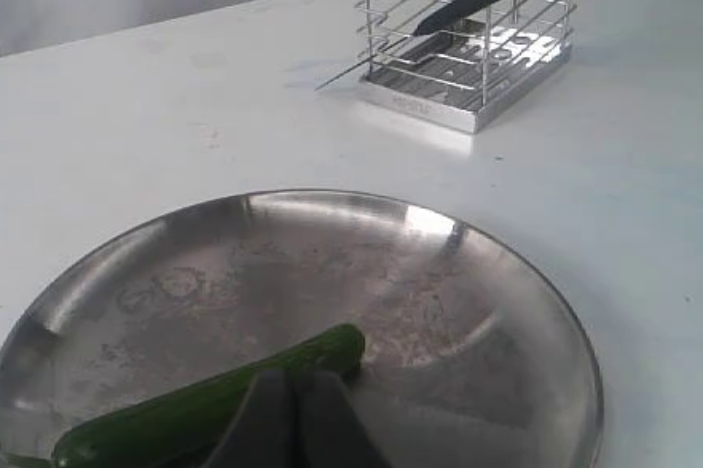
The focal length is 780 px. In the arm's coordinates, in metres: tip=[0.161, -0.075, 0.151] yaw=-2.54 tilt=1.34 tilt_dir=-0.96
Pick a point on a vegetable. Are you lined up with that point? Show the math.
Vegetable: pixel (126, 441)
Where the gripper would land if it went straight down: below the picture
Gap right in the picture ~ -0.065 m
Gap up in the picture ~ 0.119 m
Picture right, in the arm's axes = (cos(yaw), sin(yaw)) = (cos(-2.54), sin(-2.54)) = (-0.824, -0.566)
Picture up, in the arm's axes = (-sin(yaw), cos(yaw)) = (0.566, -0.824)
Move = gap right * picture right + gap up * picture up = -0.065 * (-0.824, -0.566) + 0.119 * (0.566, -0.824) = (0.121, -0.061) m
New position = tip + move = (0.161, -0.075) + (0.121, -0.061) = (0.282, -0.136) m
Distance to move = sqrt(0.121**2 + (-0.061)**2) = 0.136 m
Lined up (within 0.02 m)? 0.136 >= 0.02, so no
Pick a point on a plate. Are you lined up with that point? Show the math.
Plate: pixel (477, 386)
Where the gripper would land if it went straight down: below the picture
Gap right in the picture ~ 0.075 m
Gap up in the picture ~ 0.155 m
Picture right, in the arm's axes = (cos(yaw), sin(yaw)) = (cos(-2.54), sin(-2.54)) = (-0.824, -0.566)
Picture up, in the arm's axes = (-sin(yaw), cos(yaw)) = (0.566, -0.824)
Move = gap right * picture right + gap up * picture up = 0.075 * (-0.824, -0.566) + 0.155 * (0.566, -0.824) = (0.026, -0.170) m
New position = tip + move = (0.161, -0.075) + (0.026, -0.170) = (0.187, -0.245) m
Distance to move = sqrt(0.026**2 + (-0.170)**2) = 0.172 m
Lined up (within 0.02 m)? 0.172 >= 0.02, so no
